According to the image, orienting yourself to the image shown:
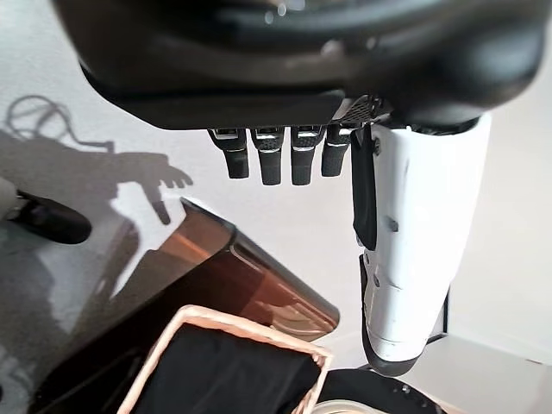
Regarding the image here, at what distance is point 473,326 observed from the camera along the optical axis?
1.273 m

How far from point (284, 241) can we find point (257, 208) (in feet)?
0.465

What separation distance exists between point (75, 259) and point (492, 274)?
147.6 centimetres

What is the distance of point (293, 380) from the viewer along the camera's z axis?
355 millimetres

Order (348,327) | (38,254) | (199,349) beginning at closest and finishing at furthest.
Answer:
(199,349) < (38,254) < (348,327)

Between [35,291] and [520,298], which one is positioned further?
[520,298]

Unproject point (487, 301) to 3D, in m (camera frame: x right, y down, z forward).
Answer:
(0.916, 0.437, 1.210)

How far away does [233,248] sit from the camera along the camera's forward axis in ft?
1.108

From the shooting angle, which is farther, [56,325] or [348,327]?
[348,327]

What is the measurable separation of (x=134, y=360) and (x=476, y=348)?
4.805 feet

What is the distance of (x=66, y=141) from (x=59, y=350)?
39.8 centimetres

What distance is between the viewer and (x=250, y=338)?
1.052ft

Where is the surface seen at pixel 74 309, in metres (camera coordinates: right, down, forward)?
(-0.404, 0.206, 0.530)

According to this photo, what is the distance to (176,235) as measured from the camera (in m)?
0.632

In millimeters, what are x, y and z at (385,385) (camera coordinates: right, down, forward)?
(182, 320, 477)

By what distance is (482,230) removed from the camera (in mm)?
1178

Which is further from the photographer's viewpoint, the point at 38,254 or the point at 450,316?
the point at 450,316

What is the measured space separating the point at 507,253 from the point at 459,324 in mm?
443

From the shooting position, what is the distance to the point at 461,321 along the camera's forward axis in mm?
1311

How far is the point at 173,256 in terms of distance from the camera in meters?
0.631

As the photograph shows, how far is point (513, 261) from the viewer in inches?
43.74

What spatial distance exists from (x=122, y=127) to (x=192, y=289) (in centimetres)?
38.3

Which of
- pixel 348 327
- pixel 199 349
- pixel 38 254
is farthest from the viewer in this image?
pixel 348 327
